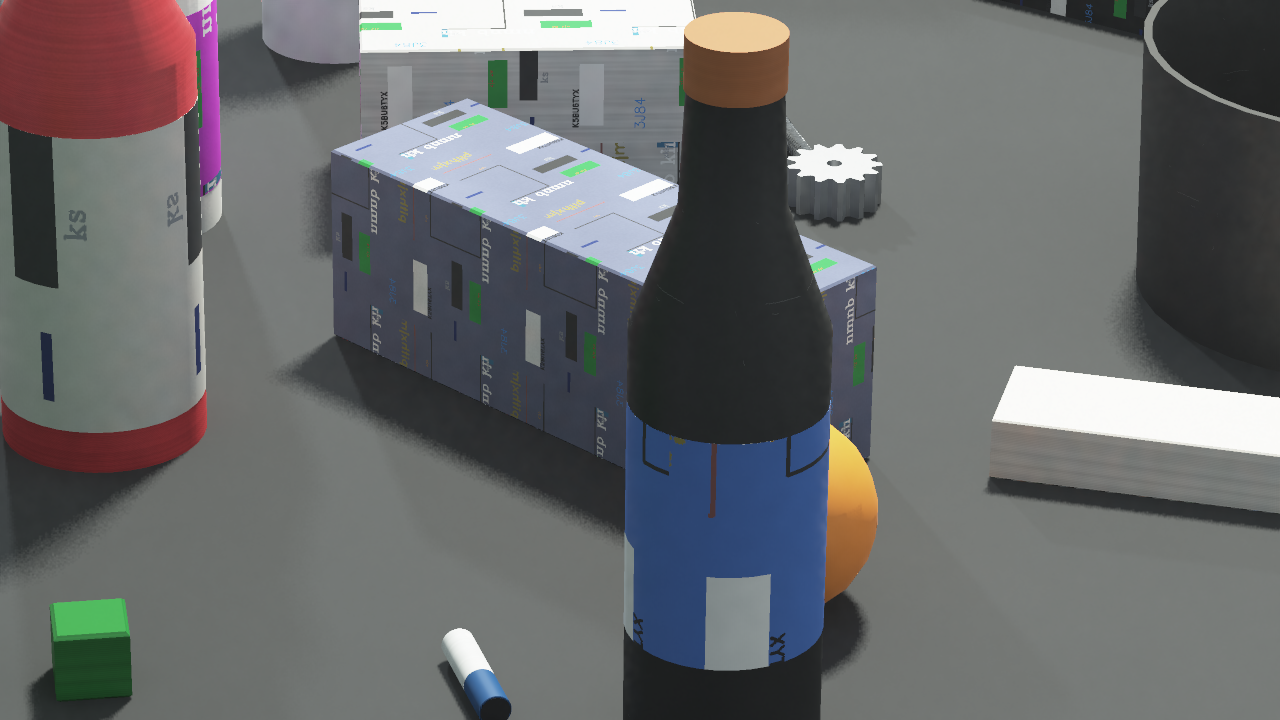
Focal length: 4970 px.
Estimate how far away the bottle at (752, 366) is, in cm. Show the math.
Physical size ≈ 5.9 cm
Edges: (627, 365), (831, 368)
Size in the image = √((831 - 627)² + (368 - 365)²) = 204 px
Depth = focal length · physical size / size in the image = 4970 · 5.9 / 204 = 143.7 cm
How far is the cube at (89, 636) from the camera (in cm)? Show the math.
Physical size ≈ 3.0 cm
Edges: (87, 601), (94, 698)
Size in the image = √((94 - 87)² + (698 - 601)²) = 97 px
Depth = focal length · physical size / size in the image = 4970 · 3.0 / 97 = 153.7 cm
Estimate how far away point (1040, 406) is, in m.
1.663
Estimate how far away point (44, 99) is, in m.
1.601
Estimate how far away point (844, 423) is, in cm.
165.9
